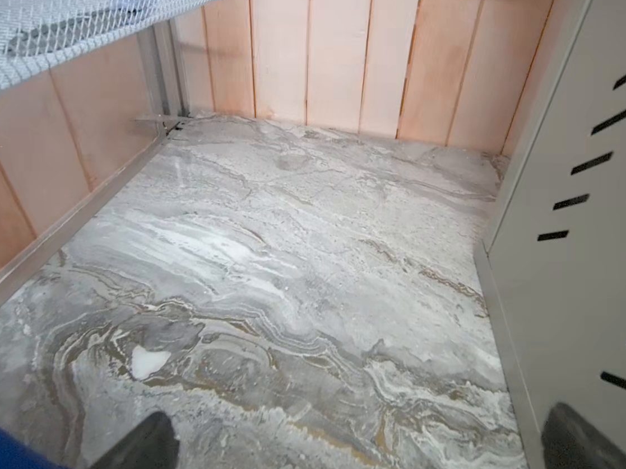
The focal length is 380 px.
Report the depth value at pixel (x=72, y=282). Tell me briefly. Its depth is about 27.2cm.
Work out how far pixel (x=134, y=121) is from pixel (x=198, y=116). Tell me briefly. Looks like 6.6cm.
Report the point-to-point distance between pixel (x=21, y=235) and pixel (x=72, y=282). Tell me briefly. My estimate is 11.0cm.
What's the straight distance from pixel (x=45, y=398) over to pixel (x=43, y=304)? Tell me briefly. ~6.5cm
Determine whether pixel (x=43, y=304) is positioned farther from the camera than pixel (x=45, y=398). yes
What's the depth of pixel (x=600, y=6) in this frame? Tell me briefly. Roughly 16.5cm.
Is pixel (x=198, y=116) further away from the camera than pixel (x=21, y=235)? yes
